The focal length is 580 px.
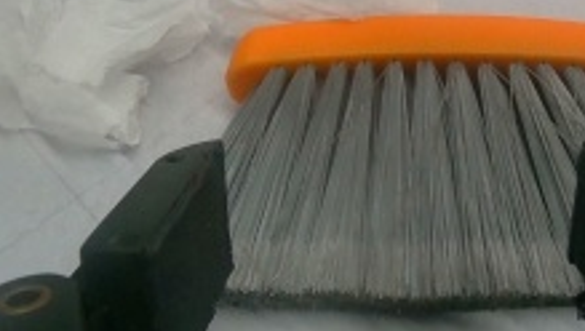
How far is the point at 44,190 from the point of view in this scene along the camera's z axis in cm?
15.7

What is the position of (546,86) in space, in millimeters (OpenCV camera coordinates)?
(67, -21, 146)

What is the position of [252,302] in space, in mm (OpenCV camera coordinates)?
(-8, 31, 133)

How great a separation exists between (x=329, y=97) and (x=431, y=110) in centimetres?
2.7

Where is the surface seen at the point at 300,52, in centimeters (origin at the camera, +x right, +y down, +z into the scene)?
(0.3, -3.2, 16.1)

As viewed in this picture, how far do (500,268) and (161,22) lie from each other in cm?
12.5

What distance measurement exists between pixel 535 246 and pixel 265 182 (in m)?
0.06

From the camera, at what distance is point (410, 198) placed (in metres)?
0.12

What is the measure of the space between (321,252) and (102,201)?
0.07 metres

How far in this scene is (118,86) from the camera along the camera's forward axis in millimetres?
170

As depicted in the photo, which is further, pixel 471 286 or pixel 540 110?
pixel 540 110

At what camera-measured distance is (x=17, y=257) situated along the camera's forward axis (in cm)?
14.8

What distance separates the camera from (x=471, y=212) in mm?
116

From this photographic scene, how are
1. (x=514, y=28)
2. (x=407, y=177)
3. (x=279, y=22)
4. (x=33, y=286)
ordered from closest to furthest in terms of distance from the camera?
(x=33, y=286) → (x=407, y=177) → (x=514, y=28) → (x=279, y=22)

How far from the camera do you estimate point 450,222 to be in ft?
0.38

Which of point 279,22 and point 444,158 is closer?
point 444,158

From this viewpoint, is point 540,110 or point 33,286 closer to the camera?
point 33,286

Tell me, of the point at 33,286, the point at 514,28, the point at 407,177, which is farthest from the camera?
the point at 514,28

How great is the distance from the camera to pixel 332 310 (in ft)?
0.43

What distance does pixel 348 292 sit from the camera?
10.9cm

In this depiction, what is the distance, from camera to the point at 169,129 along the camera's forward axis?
0.539 feet

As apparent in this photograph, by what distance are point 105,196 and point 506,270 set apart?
0.330 ft

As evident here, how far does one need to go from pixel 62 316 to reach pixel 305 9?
0.448 ft
